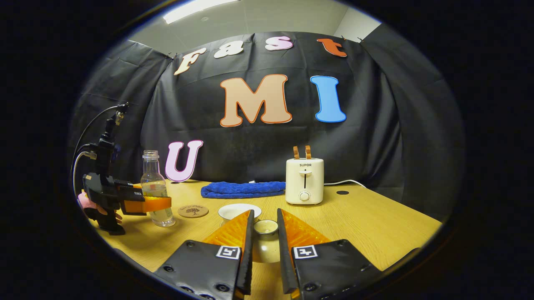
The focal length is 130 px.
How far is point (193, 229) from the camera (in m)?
0.225
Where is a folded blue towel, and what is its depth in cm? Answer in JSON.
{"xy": [242, 188], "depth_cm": 52.8}
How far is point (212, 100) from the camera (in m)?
0.739
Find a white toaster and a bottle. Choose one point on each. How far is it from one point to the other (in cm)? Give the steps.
White toaster: at (304, 181), depth ≈ 40.2 cm
Bottle: at (155, 190), depth ≈ 19.5 cm
Difference in the image plane ≈ 34.7 cm
Depth difference = 40.2 - 19.5 = 20.7 cm
Distance = sqrt(difference in the image plane^2 + depth difference^2) = sqrt(34.7^2 + 20.7^2) = 40.4 cm
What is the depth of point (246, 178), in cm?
76.5
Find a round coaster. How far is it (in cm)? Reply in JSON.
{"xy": [192, 210], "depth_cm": 32.4}
